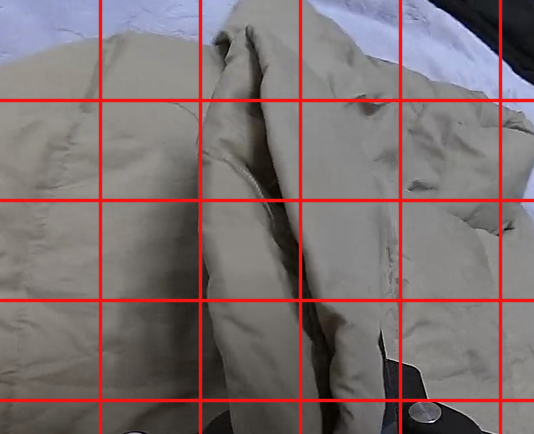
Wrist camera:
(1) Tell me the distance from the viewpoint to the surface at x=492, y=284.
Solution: 22.5 centimetres
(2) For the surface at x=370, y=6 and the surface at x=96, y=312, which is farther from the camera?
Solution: the surface at x=370, y=6
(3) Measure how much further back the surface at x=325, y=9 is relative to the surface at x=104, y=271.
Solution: 16.7 centimetres
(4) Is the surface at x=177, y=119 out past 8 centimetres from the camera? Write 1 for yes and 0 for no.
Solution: 1
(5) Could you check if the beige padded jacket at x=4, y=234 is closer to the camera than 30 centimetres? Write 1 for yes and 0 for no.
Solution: 1
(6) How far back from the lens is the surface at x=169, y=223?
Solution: 15.2 centimetres
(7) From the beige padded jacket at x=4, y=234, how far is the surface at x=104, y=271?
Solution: 4.0 centimetres
